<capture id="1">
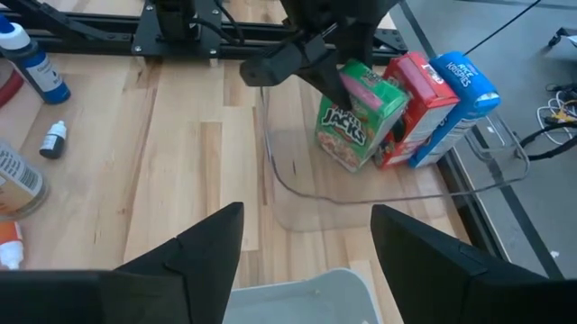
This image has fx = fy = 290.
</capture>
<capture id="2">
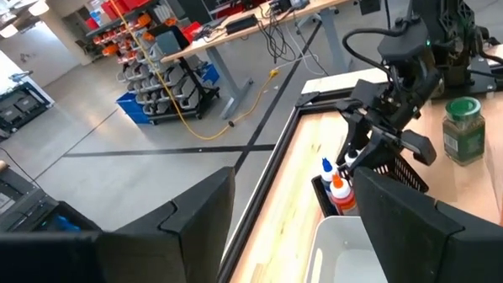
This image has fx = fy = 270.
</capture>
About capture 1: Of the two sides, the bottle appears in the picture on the left.
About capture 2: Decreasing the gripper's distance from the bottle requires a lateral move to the right.
